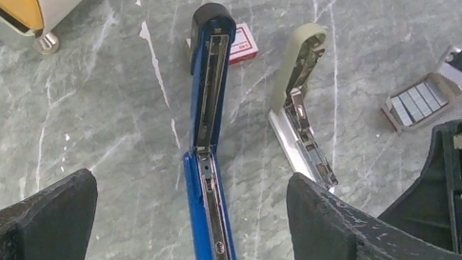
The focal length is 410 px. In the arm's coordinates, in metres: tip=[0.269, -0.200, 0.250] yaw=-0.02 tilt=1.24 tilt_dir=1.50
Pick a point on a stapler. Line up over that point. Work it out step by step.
Stapler: pixel (211, 23)
Where the gripper would land: (154, 240)
Gap right in the image ≈ 0.023 m
Gap up in the image ≈ 0.129 m
Image right, in the arm's axes = (cos(yaw), sin(yaw)) = (cos(-0.02), sin(-0.02)) = (1.000, -0.020)
Image up, in the arm's axes = (-sin(yaw), cos(yaw)) = (0.020, 1.000)
Move = gap right × image right + gap up × image up = 0.023 × (1.000, -0.020) + 0.129 × (0.020, 1.000) = (0.026, 0.129) m
Goal = tip + move = (0.269, -0.200) + (0.026, 0.129) = (0.295, -0.071) m
Length of the move = √(0.026² + 0.129²) = 0.132 m
Lined up to begin with (within 0.02 m)? 0.132 ≥ 0.02, so no
